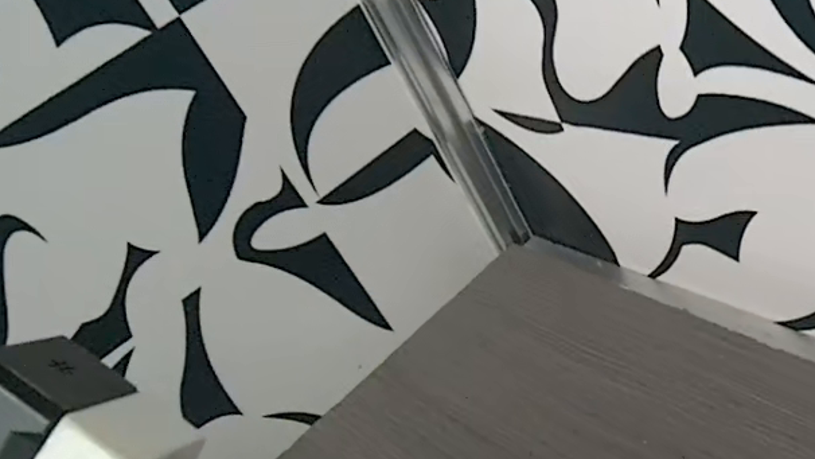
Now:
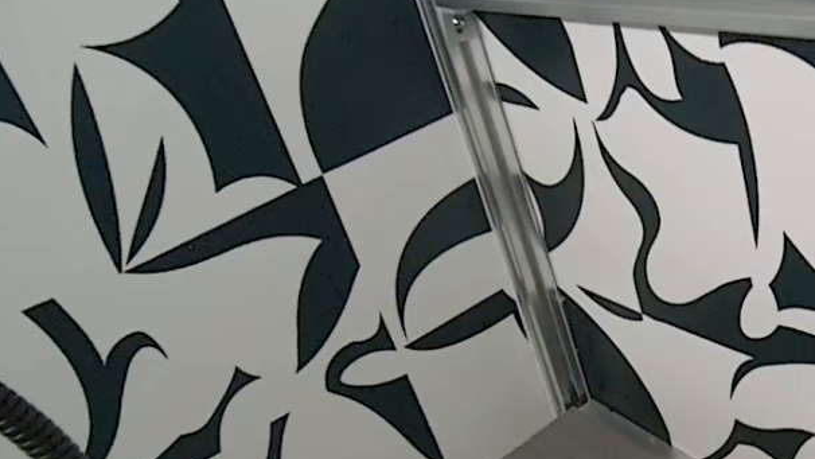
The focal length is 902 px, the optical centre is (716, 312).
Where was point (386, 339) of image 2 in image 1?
[294, 196]
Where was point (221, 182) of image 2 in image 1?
[60, 34]
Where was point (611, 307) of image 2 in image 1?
[530, 124]
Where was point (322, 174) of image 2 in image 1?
[178, 15]
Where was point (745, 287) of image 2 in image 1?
[657, 58]
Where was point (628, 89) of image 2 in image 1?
out of view
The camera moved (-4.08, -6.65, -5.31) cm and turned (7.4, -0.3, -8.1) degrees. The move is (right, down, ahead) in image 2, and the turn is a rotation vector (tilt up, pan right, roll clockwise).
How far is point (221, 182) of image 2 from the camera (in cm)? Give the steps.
In image 1: (60, 34)
Lens distortion: small, but non-square pixels can throw off triangulation
Depth by eye: about 70.8 cm
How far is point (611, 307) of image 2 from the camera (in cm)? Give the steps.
In image 1: (530, 124)
Lens distortion: small, but non-square pixels can throw off triangulation
Depth by eye: about 84.0 cm
